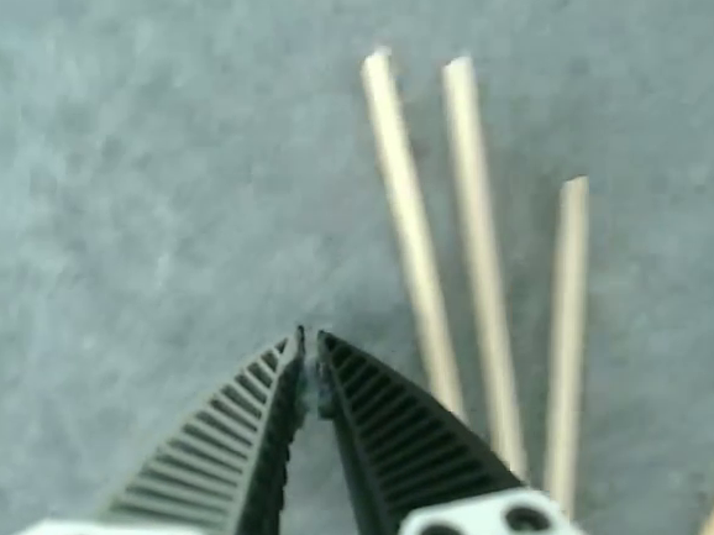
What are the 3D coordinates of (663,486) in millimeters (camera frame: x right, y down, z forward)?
(91, 65, 163)

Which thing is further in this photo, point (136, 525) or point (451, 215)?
point (451, 215)

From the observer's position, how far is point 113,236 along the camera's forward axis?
14.0 centimetres

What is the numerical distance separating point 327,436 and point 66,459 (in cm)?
6.3

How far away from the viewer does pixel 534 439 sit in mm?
156

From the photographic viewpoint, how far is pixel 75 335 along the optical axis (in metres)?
0.137

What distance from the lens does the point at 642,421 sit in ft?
0.534

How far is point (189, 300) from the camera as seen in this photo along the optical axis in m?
0.143

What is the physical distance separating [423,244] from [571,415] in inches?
2.55

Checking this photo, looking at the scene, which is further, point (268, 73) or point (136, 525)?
point (268, 73)

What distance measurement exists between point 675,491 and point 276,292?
13.2cm

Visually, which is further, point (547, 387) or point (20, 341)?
point (547, 387)

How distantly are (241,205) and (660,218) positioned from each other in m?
0.123

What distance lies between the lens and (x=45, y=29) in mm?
140

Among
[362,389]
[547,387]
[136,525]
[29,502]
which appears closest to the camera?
[136,525]

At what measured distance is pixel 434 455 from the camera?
8.9 centimetres

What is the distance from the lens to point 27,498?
13.3cm

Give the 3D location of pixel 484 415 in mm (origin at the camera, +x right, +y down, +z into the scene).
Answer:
(36, 41, 154)

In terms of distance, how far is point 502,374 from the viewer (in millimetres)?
154

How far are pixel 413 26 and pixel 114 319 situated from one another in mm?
111

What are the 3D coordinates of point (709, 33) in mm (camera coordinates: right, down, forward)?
(110, -73, 172)

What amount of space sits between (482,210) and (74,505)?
0.128 meters

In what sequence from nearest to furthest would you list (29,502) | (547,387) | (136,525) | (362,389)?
(136,525) → (362,389) → (29,502) → (547,387)
